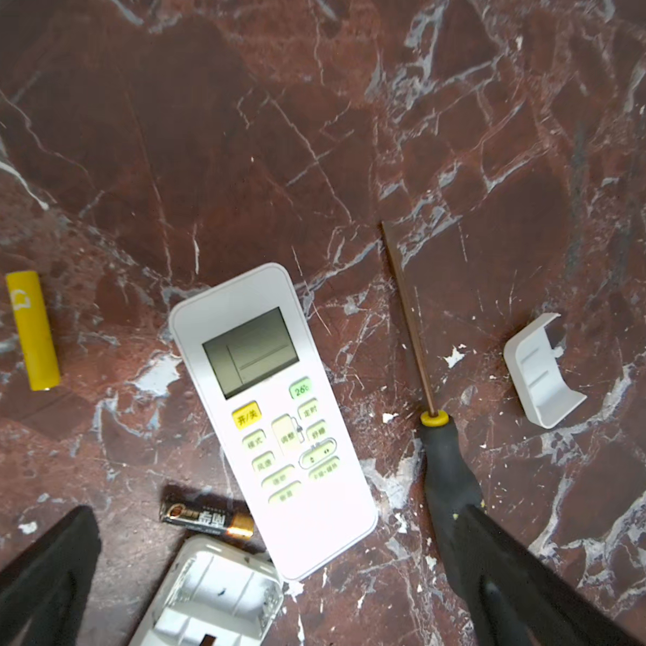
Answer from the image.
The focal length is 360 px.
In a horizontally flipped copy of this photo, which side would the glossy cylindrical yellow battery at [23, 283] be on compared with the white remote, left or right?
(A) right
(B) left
A
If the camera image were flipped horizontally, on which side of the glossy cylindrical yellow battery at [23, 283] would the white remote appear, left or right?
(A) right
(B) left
B
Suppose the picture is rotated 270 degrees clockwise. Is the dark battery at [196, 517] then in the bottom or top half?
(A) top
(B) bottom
B
